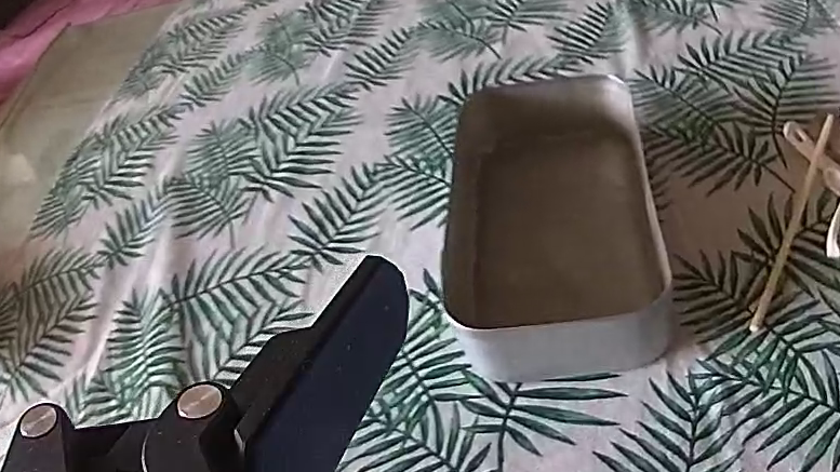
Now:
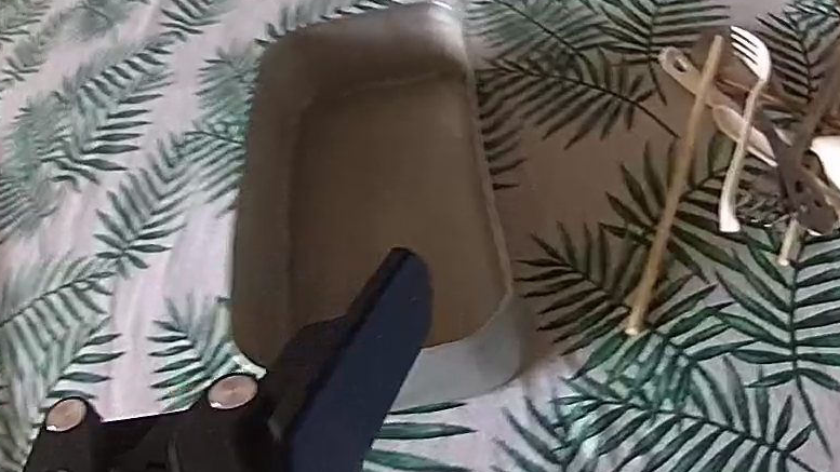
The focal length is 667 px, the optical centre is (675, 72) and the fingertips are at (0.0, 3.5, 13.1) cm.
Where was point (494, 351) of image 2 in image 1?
[649, 338]
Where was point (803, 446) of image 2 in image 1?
out of view
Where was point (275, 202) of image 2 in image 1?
[467, 223]
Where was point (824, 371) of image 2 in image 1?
out of view
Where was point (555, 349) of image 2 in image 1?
[693, 339]
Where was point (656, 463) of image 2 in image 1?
[765, 425]
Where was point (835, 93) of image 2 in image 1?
out of view
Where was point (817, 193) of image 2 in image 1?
out of view
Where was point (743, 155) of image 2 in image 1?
out of view
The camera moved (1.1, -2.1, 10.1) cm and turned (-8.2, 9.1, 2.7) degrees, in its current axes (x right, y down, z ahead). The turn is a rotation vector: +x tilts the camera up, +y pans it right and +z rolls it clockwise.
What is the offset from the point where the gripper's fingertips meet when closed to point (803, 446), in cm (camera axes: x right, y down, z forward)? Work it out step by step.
Match in image 1: out of view, so can't triangulate
Depth by eye ≈ 23.8 cm
Right of the camera ≈ 5.2 cm
Down from the camera ≈ 15.3 cm
From the fingertips = (right, down, depth) - fingertips = (5.2, 15.3, 23.8) - (0.0, 3.5, 13.1) = (5.2, 11.8, 10.7) cm
Between the fingers? no
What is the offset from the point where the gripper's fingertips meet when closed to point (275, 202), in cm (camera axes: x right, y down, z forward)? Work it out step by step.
Match in image 1: (467, 223)
Lens distortion: too large to triangulate
Depth by eye ≈ 28.9 cm
Right of the camera ≈ -20.3 cm
Down from the camera ≈ 6.6 cm
From the fingertips = (right, down, depth) - fingertips = (-20.3, 6.6, 28.9) - (0.0, 3.5, 13.1) = (-20.3, 3.1, 15.8) cm
Between the fingers? no
